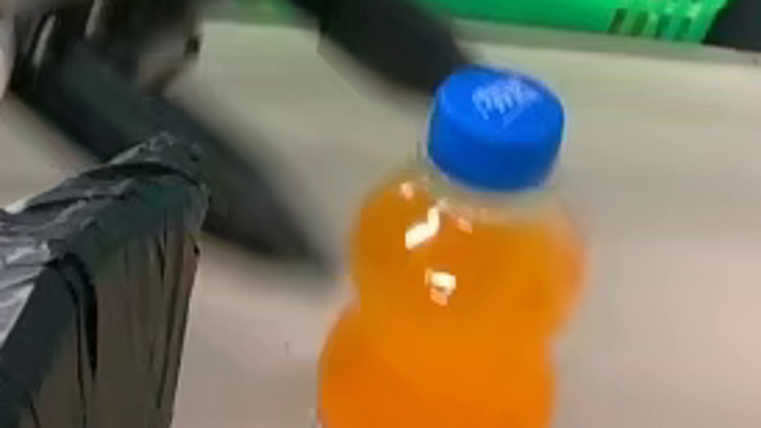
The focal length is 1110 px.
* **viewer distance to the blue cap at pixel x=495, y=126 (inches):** 9.2
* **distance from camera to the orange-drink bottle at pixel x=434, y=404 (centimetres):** 25.2
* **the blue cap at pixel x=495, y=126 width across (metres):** 0.029
